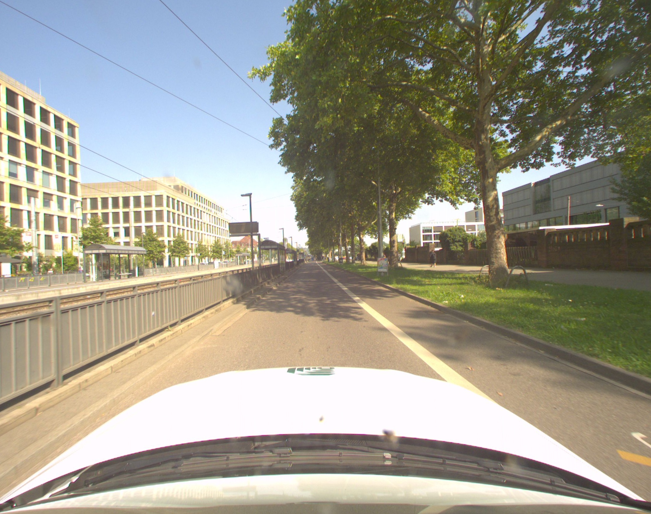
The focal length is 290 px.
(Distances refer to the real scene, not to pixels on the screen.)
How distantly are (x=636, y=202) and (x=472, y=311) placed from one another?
26007mm

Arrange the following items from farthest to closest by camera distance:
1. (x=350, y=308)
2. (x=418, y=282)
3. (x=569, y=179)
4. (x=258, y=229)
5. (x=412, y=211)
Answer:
1. (x=569, y=179)
2. (x=412, y=211)
3. (x=258, y=229)
4. (x=418, y=282)
5. (x=350, y=308)

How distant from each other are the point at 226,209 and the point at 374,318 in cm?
2621

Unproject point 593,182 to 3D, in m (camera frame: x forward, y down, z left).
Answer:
(54.02, -12.97, -46.48)

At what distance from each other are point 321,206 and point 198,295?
29746 millimetres

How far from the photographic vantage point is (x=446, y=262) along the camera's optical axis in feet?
112

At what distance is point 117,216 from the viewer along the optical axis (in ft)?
225

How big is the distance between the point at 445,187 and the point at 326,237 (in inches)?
2209

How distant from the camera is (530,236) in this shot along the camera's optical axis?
23.0 meters

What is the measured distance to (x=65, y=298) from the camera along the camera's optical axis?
13931mm

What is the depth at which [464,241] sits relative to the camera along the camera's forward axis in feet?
97.8

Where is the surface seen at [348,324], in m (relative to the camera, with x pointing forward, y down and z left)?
(6.46, 1.47, -0.47)

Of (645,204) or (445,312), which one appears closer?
(445,312)

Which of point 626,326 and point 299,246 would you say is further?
point 299,246

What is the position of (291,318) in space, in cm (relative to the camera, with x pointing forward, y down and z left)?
(724, 154, 88)

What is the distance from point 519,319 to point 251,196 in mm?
12359

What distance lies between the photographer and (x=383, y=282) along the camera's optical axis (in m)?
14.9

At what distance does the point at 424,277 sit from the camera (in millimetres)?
16589

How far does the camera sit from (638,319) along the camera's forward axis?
18.2 ft

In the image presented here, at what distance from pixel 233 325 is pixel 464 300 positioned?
576cm

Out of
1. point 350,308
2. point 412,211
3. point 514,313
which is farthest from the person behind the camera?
point 412,211

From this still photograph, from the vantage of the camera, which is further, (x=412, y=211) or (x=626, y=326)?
(x=412, y=211)

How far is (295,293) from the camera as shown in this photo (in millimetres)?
12470
